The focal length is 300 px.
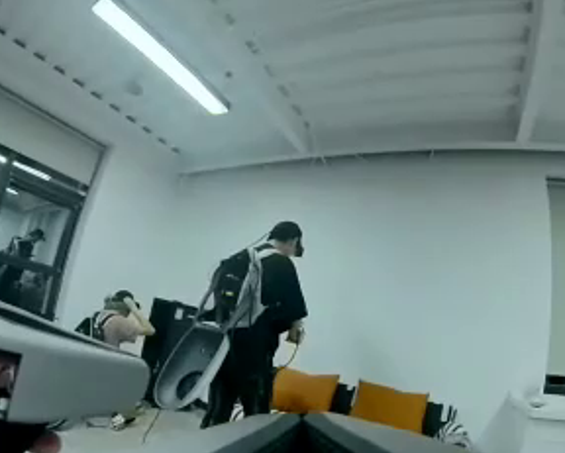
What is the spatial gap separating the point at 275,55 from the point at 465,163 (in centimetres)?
171.5

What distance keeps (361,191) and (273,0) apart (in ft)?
5.358

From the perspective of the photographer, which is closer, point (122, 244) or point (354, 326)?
point (354, 326)

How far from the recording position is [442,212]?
2163 millimetres

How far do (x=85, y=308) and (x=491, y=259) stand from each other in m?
3.813

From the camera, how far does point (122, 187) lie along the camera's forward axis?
3.223m

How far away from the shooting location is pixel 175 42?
2.065 meters

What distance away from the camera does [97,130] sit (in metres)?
2.974

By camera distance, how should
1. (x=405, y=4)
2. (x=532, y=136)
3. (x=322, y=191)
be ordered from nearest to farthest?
(x=405, y=4) → (x=532, y=136) → (x=322, y=191)

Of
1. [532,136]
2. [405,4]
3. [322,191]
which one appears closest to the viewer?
[405,4]

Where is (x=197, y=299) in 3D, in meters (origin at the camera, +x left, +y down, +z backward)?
(0.938, 0.775, -3.101)

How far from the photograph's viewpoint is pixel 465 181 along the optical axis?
2151 mm

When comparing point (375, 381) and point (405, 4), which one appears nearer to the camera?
point (405, 4)

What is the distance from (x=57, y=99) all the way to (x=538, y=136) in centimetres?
434.2

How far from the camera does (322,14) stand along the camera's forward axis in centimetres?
163.9

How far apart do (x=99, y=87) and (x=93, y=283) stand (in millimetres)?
2034

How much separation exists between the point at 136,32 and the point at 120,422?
2.632 m

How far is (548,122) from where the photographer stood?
174.4 centimetres

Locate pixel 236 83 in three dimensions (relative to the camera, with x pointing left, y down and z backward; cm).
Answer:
(39.1, -120.4, -240.3)

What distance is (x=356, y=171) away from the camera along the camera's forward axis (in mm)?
2693

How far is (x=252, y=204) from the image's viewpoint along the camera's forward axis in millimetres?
3174

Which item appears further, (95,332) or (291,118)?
(291,118)

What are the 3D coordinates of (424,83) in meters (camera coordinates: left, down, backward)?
(-0.997, -1.055, -1.922)
